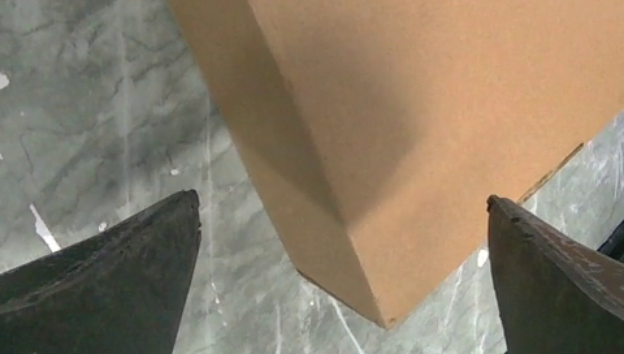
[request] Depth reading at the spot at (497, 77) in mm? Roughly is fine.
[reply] 191 mm.
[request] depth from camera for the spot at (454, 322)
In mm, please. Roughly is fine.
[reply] 304 mm.
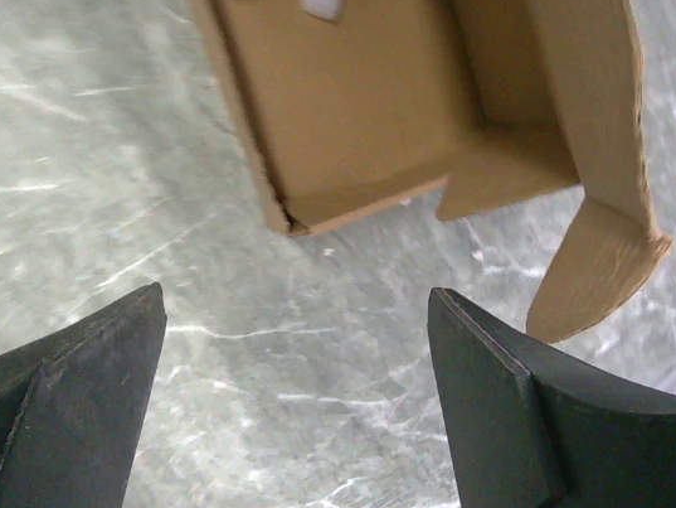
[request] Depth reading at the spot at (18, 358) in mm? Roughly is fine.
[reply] 93 mm.
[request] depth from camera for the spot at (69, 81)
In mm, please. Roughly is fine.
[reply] 288 mm.
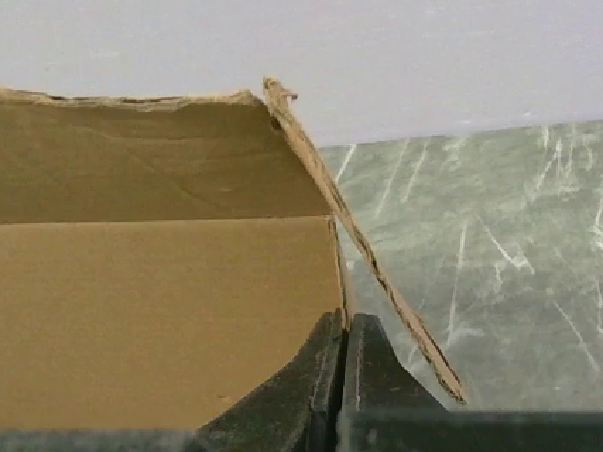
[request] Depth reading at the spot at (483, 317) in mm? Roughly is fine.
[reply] 388 mm.
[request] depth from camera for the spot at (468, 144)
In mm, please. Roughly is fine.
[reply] 499 mm.
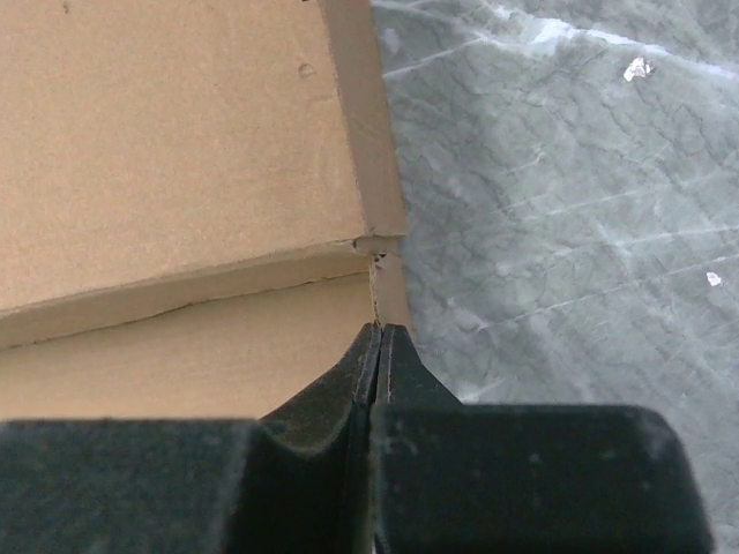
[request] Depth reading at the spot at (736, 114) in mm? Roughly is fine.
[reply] 158 mm.
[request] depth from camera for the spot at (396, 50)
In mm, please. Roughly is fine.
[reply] 181 mm.
